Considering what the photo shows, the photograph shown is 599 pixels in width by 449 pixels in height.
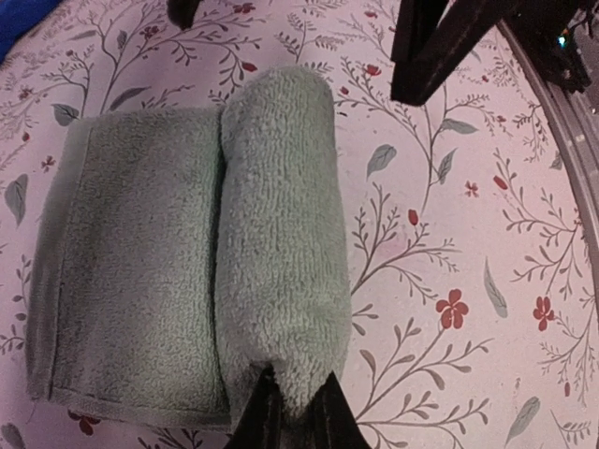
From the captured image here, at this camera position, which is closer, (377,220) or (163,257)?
(163,257)

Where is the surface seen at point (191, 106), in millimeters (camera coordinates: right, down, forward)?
(-59, -64, 164)

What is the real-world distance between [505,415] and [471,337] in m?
0.047

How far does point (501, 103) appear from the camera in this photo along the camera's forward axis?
0.196 metres

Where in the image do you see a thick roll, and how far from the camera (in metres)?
[282,225], 0.088 metres

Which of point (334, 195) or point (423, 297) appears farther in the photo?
point (423, 297)

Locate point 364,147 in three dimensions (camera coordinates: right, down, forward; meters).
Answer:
(0.035, -0.038, 0.162)

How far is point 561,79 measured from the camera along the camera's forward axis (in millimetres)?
228

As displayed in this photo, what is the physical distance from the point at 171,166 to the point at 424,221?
0.118 metres

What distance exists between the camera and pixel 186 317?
3.93 inches

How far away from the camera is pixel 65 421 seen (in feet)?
0.304

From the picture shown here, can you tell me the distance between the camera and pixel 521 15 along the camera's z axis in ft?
0.825

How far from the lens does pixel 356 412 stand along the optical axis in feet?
0.359

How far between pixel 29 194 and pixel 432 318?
21.5 centimetres

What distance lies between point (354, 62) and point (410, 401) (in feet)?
0.649

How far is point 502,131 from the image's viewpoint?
183mm

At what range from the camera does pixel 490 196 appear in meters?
0.158
